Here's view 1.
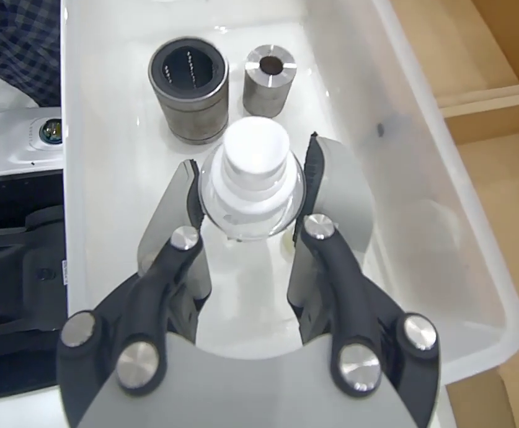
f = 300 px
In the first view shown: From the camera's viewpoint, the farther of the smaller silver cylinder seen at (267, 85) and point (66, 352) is the smaller silver cylinder seen at (267, 85).
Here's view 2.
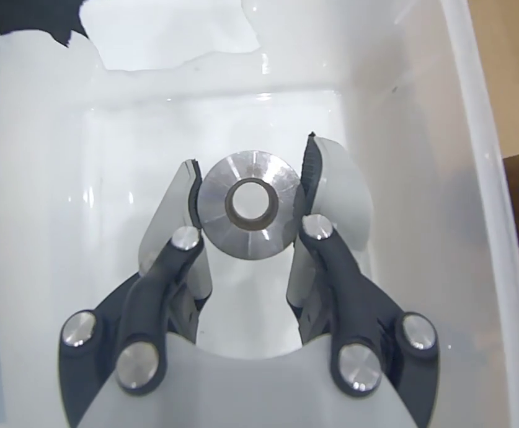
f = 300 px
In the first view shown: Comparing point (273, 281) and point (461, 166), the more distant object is point (273, 281).
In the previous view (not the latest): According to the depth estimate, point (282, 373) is 6.3cm from the camera.
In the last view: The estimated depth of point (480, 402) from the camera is 11.3cm.
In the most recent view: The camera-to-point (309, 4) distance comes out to 10.8cm.
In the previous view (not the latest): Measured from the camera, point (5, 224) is 56.0cm away.
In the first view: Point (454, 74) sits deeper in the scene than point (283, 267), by 4.3cm.
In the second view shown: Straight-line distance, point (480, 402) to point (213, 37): 18.1cm.
